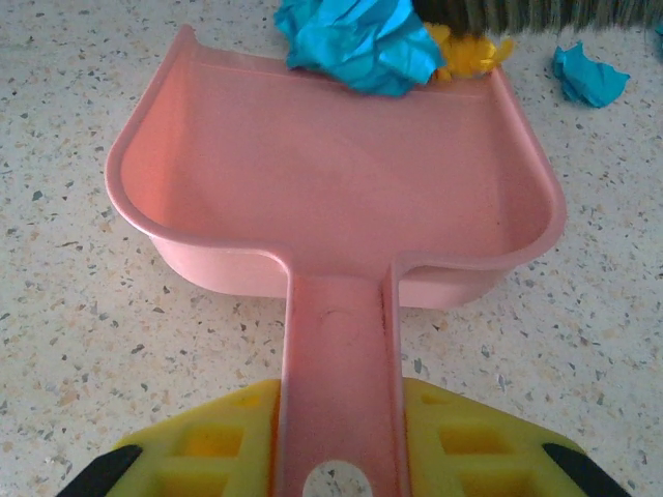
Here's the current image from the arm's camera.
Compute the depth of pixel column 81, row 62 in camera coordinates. Roughly 7 inches from the viewpoint.
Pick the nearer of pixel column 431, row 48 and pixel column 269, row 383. Pixel column 269, row 383 is nearer the lens.
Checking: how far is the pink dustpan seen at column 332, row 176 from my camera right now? Looks like 6 inches.
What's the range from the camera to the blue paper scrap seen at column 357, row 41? Approximately 6 inches.
